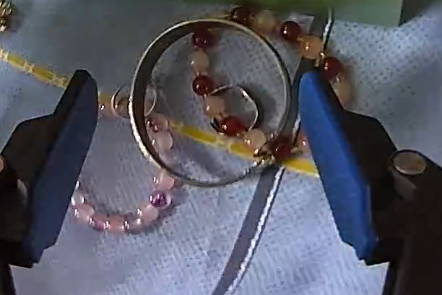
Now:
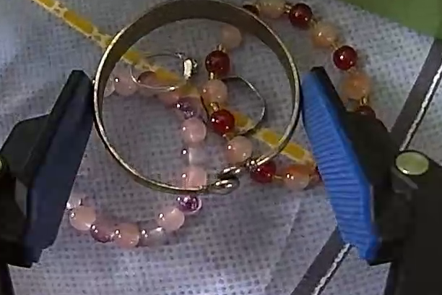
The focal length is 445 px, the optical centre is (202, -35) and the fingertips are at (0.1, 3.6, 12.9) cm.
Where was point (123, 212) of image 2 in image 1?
[115, 206]
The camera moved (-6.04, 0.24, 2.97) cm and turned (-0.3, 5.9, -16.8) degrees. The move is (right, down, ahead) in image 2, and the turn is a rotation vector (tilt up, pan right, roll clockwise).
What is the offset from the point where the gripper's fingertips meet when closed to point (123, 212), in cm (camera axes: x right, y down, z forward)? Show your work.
Same point in image 1: (115, 206)
Lens distortion: too large to triangulate
Depth ≈ 12.2 cm
Right of the camera ≈ -2.4 cm
Down from the camera ≈ 7.7 cm
From the fingertips = (right, down, depth) - fingertips = (-2.4, 7.7, 12.2) - (0.1, 3.6, 12.9) = (-2.5, 4.1, -0.7) cm
Between the fingers? no
